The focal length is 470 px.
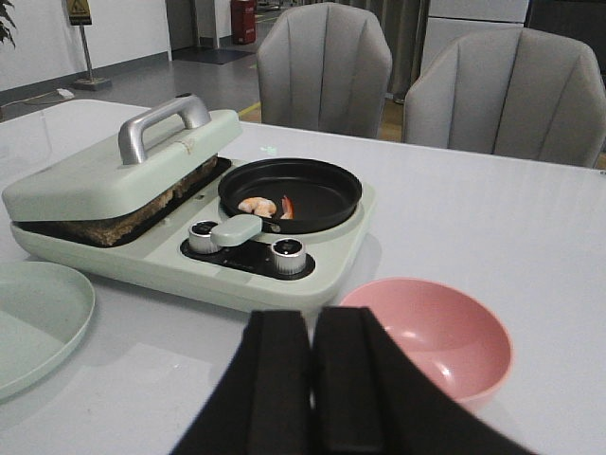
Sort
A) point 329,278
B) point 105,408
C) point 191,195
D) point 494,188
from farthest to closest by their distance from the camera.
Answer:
1. point 494,188
2. point 191,195
3. point 329,278
4. point 105,408

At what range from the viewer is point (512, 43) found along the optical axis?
47.50 inches

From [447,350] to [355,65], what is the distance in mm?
1468

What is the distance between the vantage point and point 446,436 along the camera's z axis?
0.220 ft

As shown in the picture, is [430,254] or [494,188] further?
[494,188]

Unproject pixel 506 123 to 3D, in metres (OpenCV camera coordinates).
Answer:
(0.539, -0.243, 1.230)

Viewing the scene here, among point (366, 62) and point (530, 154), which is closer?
point (530, 154)

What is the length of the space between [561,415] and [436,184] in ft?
1.38

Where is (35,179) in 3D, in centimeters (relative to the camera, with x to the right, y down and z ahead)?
(-26.6, -3.7, 47.3)

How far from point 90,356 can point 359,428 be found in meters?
0.38

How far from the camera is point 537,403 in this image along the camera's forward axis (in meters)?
0.37

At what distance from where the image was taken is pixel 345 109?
178.4cm

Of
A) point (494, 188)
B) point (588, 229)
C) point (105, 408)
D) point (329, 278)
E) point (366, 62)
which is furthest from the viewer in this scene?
point (366, 62)

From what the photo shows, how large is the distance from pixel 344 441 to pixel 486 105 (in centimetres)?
130.2

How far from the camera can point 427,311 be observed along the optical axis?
407mm

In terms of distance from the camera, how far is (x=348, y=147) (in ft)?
2.84

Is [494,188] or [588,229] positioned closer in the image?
[588,229]

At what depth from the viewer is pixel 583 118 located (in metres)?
1.07

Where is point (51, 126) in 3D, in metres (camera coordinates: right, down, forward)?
(-0.493, -0.178, 0.932)

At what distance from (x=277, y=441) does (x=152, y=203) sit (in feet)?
1.46

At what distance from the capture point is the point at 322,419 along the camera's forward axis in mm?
78

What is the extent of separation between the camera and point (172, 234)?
466 mm

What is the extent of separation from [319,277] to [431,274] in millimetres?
172
